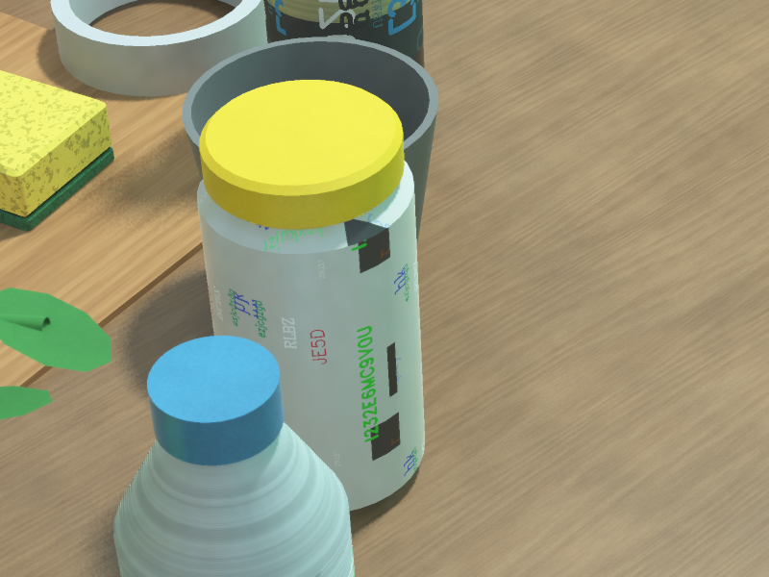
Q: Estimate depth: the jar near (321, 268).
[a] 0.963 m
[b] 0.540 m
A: b
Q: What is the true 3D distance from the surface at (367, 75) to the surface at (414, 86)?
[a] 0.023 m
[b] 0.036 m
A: a
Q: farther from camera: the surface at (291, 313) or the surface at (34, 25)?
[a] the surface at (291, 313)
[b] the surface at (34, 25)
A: b
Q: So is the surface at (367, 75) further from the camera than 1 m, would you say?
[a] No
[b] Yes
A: a
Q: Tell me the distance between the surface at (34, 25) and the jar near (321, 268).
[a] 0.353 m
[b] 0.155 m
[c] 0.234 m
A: a
